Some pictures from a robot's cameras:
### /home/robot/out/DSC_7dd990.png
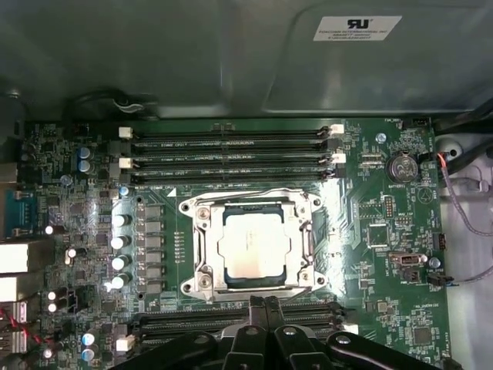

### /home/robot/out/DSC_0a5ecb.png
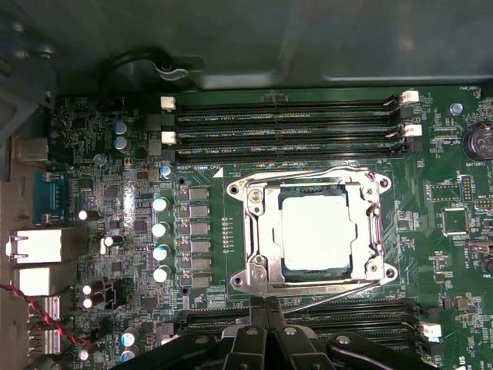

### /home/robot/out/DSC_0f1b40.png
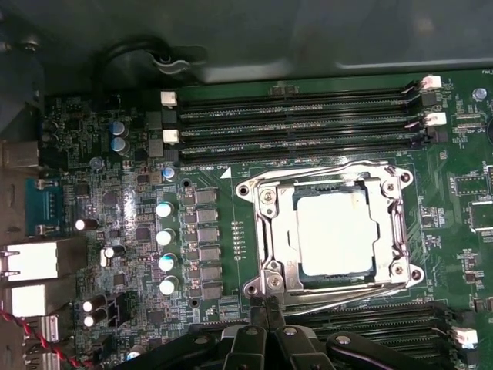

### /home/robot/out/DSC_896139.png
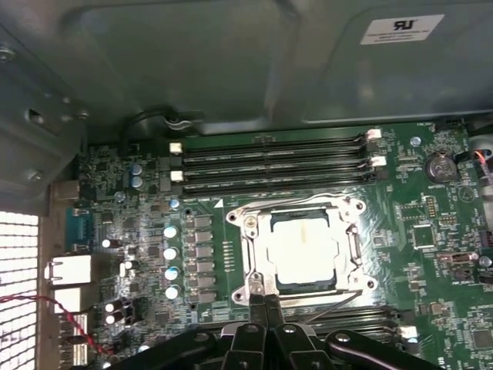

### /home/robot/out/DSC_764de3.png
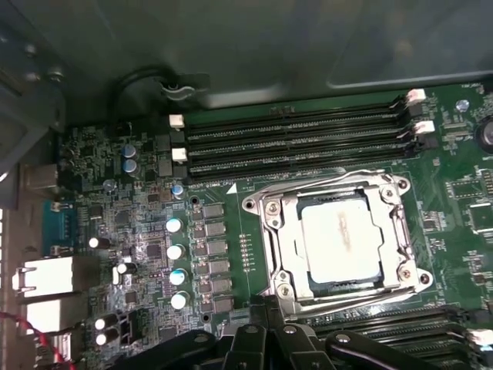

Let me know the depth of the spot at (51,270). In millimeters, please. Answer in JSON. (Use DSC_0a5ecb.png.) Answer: {"value_mm": 157}
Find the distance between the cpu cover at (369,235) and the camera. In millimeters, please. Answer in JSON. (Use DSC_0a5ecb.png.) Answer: {"value_mm": 183}
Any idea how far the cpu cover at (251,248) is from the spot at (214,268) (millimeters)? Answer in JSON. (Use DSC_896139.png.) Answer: {"value_mm": 29}
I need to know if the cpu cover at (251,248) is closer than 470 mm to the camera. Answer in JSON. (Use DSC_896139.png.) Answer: {"value": true}
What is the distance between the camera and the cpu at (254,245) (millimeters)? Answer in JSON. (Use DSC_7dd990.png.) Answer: {"value_mm": 208}
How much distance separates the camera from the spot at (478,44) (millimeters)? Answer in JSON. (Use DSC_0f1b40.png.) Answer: {"value_mm": 161}
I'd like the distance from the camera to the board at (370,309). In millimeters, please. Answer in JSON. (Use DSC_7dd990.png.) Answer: {"value_mm": 218}
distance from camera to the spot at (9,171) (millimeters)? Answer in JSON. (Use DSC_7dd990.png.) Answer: {"value_mm": 185}
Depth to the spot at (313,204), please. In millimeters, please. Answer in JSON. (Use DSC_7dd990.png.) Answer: {"value_mm": 222}
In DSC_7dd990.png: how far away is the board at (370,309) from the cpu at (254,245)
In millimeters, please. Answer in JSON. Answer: {"value_mm": 97}
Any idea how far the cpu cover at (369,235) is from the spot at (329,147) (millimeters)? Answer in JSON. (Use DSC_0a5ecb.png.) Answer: {"value_mm": 59}
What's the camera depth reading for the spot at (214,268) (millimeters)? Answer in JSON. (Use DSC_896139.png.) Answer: {"value_mm": 216}
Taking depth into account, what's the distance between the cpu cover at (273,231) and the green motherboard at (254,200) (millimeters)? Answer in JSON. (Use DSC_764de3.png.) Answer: {"value_mm": 22}
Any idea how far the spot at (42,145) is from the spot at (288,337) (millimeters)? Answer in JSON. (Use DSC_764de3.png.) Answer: {"value_mm": 167}
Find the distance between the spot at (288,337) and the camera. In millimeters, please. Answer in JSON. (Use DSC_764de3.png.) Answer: {"value_mm": 105}
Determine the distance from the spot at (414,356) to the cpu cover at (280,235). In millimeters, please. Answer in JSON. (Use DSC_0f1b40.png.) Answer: {"value_mm": 100}
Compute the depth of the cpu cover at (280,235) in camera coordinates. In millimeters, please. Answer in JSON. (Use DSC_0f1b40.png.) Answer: {"value_mm": 166}
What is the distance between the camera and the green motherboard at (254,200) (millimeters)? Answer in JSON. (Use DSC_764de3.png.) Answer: {"value_mm": 181}
